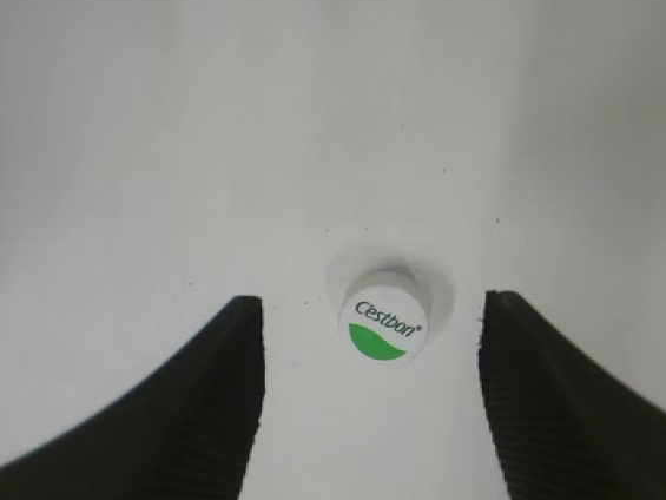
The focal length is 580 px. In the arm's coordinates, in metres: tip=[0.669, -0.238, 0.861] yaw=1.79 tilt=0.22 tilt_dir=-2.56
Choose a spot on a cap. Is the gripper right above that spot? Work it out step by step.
Cap: at (384, 327)
Spot straight below the gripper: (381, 283)
Error right in the image ≈ 0.000 m
Error up in the image ≈ -0.012 m
Image right, in the arm's axes = (cos(yaw), sin(yaw)) = (cos(1.79), sin(1.79)) = (-0.217, 0.976)
Image up, in the arm's axes = (-sin(yaw), cos(yaw)) = (-0.976, -0.217)
Move = error right · image right + error up · image up = 0.000 · (-0.217, 0.976) + (-0.012) · (-0.976, -0.217) = (0.012, 0.003) m
Goal = tip + move = (0.669, -0.238) + (0.012, 0.003) = (0.681, -0.235) m
Length of the move = √(0.012² + 0.003²) = 0.012 m
Lined up (within 0.02 m)? 0.012 < 0.02, so yes
